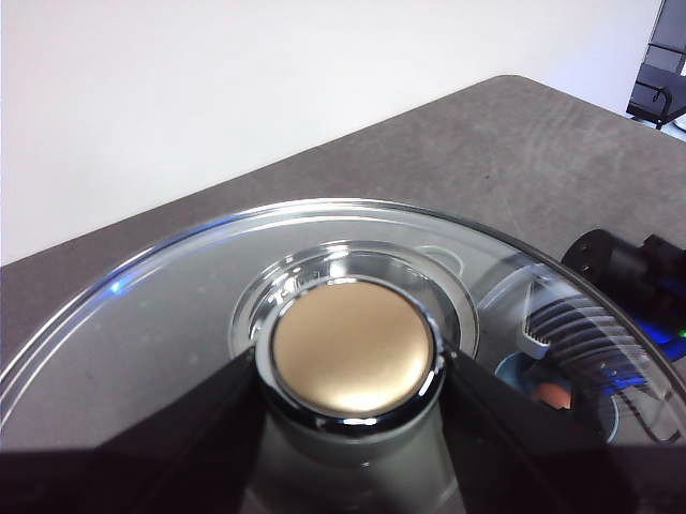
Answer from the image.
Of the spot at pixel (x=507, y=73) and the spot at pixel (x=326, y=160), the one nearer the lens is the spot at pixel (x=326, y=160).
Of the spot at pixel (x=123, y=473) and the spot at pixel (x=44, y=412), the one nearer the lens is the spot at pixel (x=123, y=473).
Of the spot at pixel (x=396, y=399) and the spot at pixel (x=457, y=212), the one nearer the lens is the spot at pixel (x=396, y=399).
